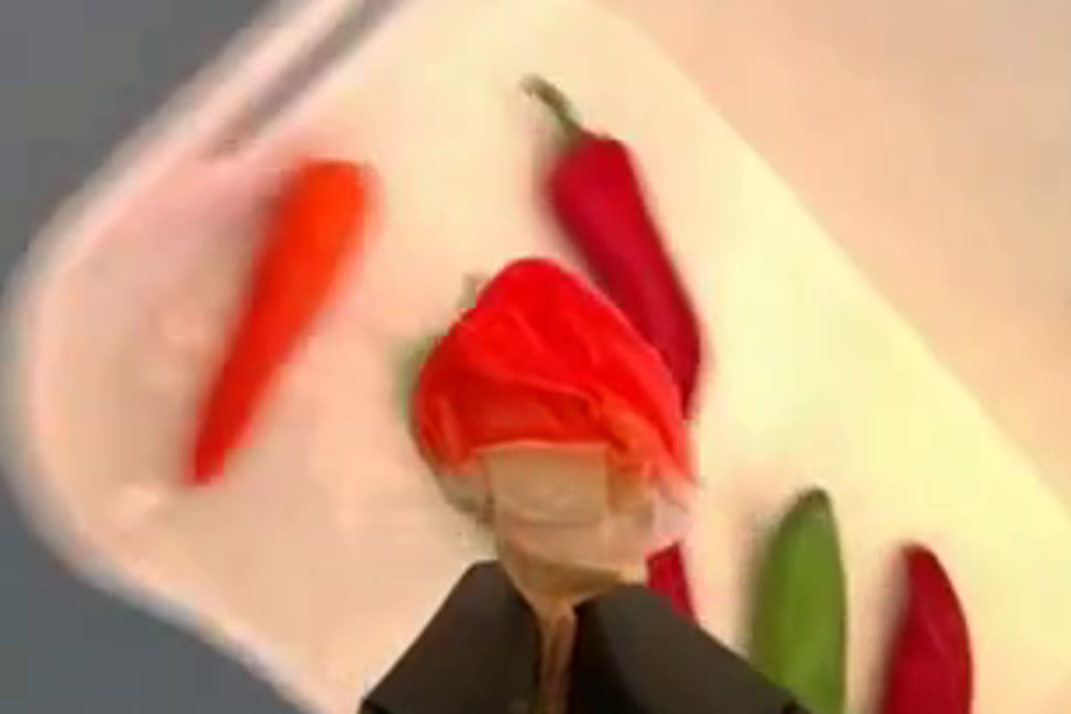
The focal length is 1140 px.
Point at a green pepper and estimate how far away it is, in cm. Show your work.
Position in the image: (796, 631)
Edge pixels: (754, 610), (845, 610)
Apparent size = 845 − 754 = 91 px
True size ≈ 1.6 cm
Distance from the camera = focal length × true size ÷ apparent size = 1140 × 1.6 ÷ 91 = 20.0 cm
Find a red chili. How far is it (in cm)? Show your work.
Position in the image: (929, 656)
Edge pixels: (886, 661), (972, 675)
Apparent size = √((972 − 886)² + (675 − 661)²) = 87 px
True size ≈ 1.6 cm
Distance from the camera = focal length × true size ÷ apparent size = 1140 × 1.6 ÷ 87 = 21.0 cm
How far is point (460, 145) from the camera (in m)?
0.203
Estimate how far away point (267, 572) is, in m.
0.193
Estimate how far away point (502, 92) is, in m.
0.206
